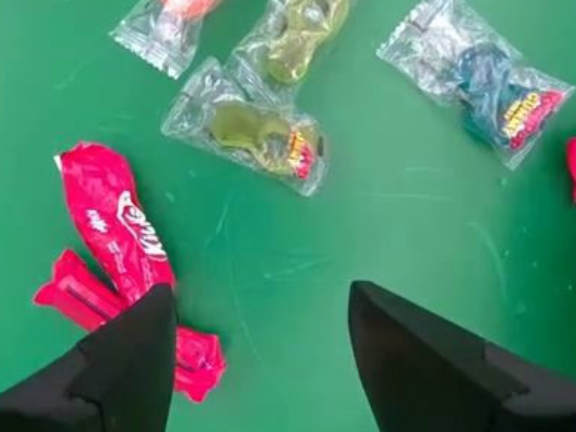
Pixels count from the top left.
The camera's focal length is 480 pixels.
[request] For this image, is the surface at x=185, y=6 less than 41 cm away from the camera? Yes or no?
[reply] Yes.
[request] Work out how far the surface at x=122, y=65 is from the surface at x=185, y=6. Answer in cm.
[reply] 4.0 cm.
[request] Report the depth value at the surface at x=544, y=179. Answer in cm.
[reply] 22.6 cm.
